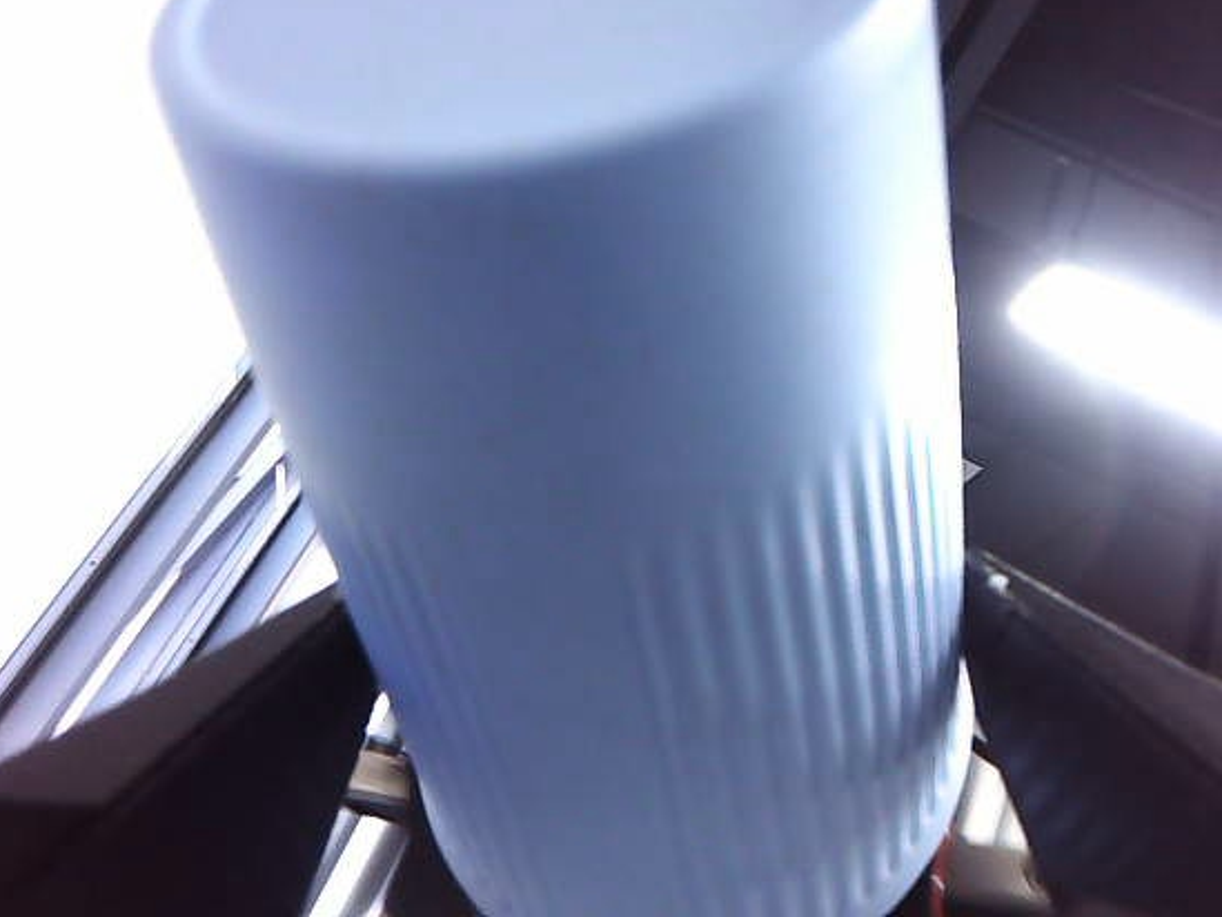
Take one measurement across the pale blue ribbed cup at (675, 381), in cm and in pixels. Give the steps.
Real size ≈ 6.1 cm
Endpoints: (277, 408), (956, 362)
Size in the image = sqrt((956 - 277)^2 + (408 - 362)^2) = 681 px
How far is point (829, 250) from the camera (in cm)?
7.5
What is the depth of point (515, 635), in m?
0.088
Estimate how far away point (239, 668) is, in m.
0.098
